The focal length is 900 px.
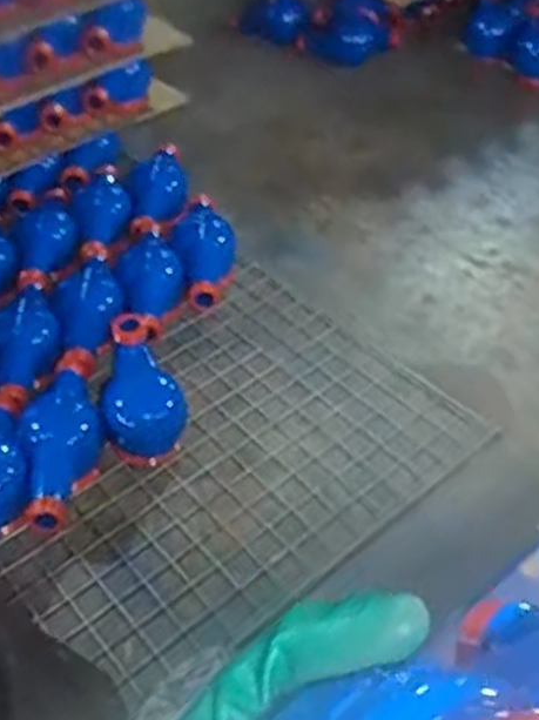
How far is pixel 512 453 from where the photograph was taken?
100.9 cm

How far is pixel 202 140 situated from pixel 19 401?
59.8 centimetres

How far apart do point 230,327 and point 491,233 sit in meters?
0.43

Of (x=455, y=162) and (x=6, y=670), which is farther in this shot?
(x=455, y=162)

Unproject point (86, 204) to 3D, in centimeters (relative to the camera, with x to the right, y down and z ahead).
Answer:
(-25.4, -21.4, 122.5)

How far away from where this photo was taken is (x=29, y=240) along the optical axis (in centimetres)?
116.9

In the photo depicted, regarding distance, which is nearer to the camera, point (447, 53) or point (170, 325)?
point (170, 325)

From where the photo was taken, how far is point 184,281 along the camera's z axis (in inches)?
45.15

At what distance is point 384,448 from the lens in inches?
40.61

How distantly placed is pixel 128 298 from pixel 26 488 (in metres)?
0.29

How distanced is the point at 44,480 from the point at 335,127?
0.95 metres

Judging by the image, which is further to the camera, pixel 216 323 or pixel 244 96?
pixel 244 96

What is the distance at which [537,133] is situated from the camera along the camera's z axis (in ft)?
4.85

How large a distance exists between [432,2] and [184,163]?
58.2 centimetres

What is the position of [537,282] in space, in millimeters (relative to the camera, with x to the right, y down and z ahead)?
(358, -105, 1239)

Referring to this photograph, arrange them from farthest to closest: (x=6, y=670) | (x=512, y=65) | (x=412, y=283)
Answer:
(x=512, y=65) → (x=412, y=283) → (x=6, y=670)

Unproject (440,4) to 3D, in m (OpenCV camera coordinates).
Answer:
(0.307, -0.639, 1.616)

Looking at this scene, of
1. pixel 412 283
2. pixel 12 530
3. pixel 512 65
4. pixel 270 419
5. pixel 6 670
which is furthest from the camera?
pixel 512 65

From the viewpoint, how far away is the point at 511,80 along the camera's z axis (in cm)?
160.2

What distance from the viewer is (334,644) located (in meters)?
0.25

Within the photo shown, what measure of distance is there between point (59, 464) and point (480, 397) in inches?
19.32

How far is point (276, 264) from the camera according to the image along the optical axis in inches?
48.81

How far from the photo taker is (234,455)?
1.03 metres
